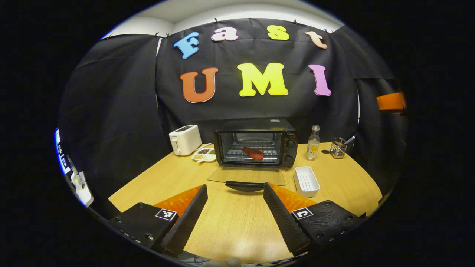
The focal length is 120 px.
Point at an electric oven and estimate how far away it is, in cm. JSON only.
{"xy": [256, 142], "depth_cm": 65.9}
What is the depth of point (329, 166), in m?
0.404
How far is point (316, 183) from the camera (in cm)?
29.1
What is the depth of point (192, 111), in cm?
83.6
